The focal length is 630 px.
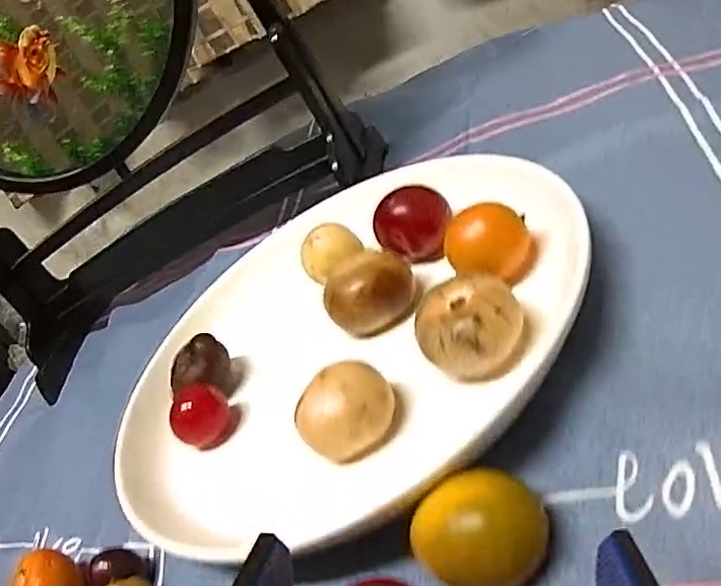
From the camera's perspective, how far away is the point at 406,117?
1.699ft

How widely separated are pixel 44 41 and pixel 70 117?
2.72 inches

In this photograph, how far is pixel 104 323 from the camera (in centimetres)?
56.4

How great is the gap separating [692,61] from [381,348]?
266 mm

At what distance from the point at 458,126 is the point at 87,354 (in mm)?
356

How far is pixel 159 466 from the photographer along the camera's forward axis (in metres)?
0.30

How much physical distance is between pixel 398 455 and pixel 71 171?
39.5 cm

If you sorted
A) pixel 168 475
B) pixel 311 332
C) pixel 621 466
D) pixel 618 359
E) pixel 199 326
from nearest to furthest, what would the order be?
pixel 621 466 → pixel 618 359 → pixel 168 475 → pixel 311 332 → pixel 199 326

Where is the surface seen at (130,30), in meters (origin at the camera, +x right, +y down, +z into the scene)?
(-0.173, -0.196, 0.413)

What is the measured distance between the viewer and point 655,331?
21.2cm

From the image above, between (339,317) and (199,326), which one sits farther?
(199,326)

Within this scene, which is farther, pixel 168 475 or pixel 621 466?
pixel 168 475

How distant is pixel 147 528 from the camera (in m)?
0.23

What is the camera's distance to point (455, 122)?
0.45 metres

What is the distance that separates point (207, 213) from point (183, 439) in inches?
9.50

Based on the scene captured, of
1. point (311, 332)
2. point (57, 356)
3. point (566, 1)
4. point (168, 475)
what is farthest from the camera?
point (566, 1)

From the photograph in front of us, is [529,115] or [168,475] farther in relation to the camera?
[529,115]

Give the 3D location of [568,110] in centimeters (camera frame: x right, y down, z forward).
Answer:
(12.7, -11.9, 37.0)

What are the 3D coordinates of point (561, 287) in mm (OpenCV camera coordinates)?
(79, -3, 238)

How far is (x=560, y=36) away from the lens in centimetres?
47.9

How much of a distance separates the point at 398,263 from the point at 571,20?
1.117 feet

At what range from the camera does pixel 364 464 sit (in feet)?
0.79

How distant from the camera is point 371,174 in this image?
0.45m
